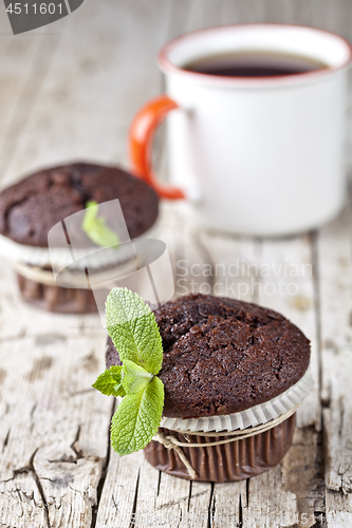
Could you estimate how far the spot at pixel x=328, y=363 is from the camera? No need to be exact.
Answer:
450 mm
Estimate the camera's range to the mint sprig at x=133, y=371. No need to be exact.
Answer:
361 mm
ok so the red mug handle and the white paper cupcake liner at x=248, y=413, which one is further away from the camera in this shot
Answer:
the red mug handle
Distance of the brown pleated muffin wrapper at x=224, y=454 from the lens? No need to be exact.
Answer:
378 mm
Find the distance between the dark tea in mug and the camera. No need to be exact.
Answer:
524 mm
